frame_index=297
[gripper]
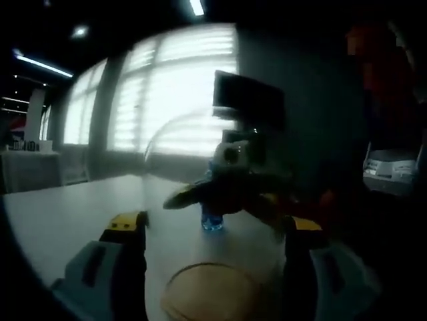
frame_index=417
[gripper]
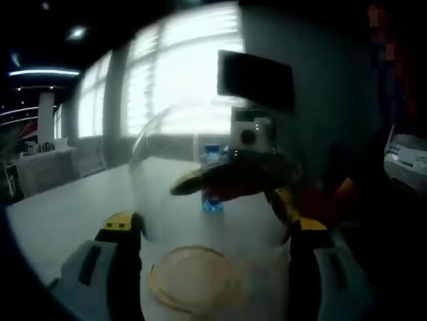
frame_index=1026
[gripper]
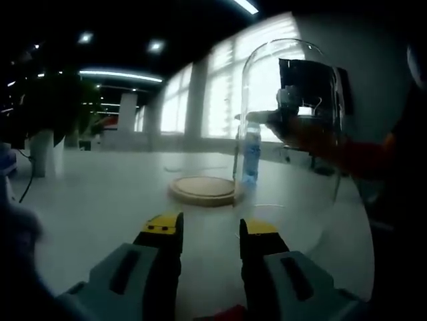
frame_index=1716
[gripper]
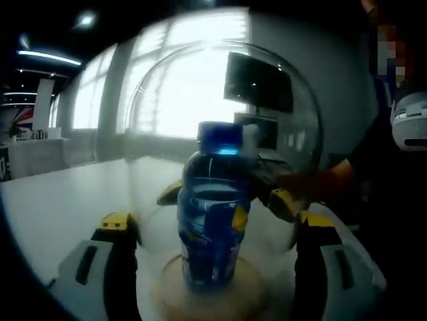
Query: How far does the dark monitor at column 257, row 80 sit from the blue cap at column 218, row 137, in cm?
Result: The actual distance between the blue cap at column 218, row 137 and the dark monitor at column 257, row 80 is close to 93.5 centimeters.
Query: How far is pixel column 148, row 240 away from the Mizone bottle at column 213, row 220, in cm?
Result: Measured point to point, pixel column 148, row 240 and the Mizone bottle at column 213, row 220 are 22.7 centimeters apart.
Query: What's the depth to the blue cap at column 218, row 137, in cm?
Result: The range from the camera to the blue cap at column 218, row 137 is 10.3 centimeters.
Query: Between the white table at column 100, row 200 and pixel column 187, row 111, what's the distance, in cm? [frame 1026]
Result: Going straight from the white table at column 100, row 200 to pixel column 187, row 111 covers 283.9 centimeters.
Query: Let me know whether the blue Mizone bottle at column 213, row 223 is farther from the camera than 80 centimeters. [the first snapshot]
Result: No.
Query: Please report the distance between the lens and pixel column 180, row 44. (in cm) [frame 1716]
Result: The distance from the camera to pixel column 180, row 44 is 135.7 centimeters.
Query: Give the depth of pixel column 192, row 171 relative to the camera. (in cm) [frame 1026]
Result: The estimated depth of pixel column 192, row 171 from the camera is 55.2 centimeters.
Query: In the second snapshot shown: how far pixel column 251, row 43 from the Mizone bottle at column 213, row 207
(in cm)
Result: The distance of pixel column 251, row 43 from the Mizone bottle at column 213, row 207 is about 146.4 centimeters.
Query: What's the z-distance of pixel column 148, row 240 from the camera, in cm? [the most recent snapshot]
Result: By my estimate, pixel column 148, row 240 is 22.5 centimeters from the camera.
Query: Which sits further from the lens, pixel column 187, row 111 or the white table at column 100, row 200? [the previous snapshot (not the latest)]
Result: Measured from the camera, the farther of the white table at column 100, row 200 and pixel column 187, row 111 is pixel column 187, row 111.
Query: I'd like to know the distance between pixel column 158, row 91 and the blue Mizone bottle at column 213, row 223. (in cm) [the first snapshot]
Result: The distance separating pixel column 158, row 91 and the blue Mizone bottle at column 213, row 223 is roughly 155.6 centimeters.
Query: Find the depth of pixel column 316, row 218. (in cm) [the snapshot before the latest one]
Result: Seen from the camera, pixel column 316, row 218 lies at a depth of 19.3 centimeters.
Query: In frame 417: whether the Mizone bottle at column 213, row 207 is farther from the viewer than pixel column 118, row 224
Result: Yes.
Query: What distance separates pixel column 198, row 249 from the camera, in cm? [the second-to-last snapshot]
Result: Seen from the camera, pixel column 198, row 249 lies at a depth of 13.6 centimeters.
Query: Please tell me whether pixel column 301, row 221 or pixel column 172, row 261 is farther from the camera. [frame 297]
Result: Comparing how far pixel column 301, row 221 and pixel column 172, row 261 are from the camera, the farther is pixel column 172, row 261.
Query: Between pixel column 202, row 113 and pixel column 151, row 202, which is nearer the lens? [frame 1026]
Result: Depth-wise, of pixel column 151, row 202 and pixel column 202, row 113, the nearer is pixel column 151, row 202.
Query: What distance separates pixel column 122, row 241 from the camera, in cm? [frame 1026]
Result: The camera is separated from pixel column 122, row 241 by 11.7 centimeters.
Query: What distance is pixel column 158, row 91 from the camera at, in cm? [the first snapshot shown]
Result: The z-distance from the camera to pixel column 158, row 91 is 142.6 centimeters.
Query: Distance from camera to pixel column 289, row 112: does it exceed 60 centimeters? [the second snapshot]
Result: Yes.
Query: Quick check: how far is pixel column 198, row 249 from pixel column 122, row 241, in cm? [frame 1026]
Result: As the crow flies, pixel column 198, row 249 to pixel column 122, row 241 is 9.2 centimeters.
